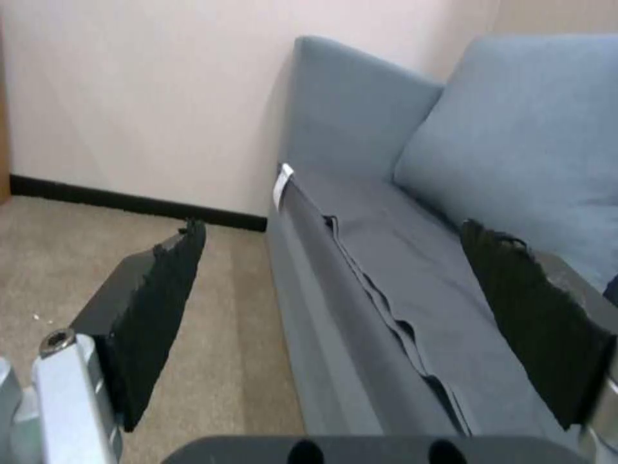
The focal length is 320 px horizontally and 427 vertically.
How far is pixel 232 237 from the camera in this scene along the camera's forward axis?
1154 millimetres

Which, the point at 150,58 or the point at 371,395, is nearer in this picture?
the point at 371,395

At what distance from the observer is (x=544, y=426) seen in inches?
12.08

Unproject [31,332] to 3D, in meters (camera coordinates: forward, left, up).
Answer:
(0.630, 0.565, -0.149)

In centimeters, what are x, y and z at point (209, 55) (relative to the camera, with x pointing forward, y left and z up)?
(102.9, 33.2, 44.1)

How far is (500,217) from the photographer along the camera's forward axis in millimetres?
704

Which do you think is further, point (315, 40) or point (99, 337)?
point (315, 40)

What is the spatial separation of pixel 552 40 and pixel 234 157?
97.5cm

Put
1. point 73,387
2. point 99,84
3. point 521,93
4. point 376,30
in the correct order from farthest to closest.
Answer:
point 376,30
point 99,84
point 521,93
point 73,387

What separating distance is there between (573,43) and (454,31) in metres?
0.542

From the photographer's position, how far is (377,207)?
782mm

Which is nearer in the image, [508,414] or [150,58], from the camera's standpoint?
[508,414]

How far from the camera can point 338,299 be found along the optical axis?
520 millimetres

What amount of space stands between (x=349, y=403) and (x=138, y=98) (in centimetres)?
97.2

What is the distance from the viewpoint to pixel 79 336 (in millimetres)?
69

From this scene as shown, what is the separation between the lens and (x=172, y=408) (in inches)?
23.31

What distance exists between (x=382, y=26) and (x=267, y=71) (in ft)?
1.450

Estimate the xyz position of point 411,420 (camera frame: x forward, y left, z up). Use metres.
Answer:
(0.341, -0.110, -0.153)

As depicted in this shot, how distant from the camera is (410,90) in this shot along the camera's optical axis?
1.090 m

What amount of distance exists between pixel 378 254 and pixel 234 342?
1.368 feet

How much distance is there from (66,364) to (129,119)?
1139 mm

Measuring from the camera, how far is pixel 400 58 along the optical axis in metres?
1.201

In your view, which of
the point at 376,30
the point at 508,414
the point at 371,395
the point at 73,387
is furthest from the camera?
the point at 376,30
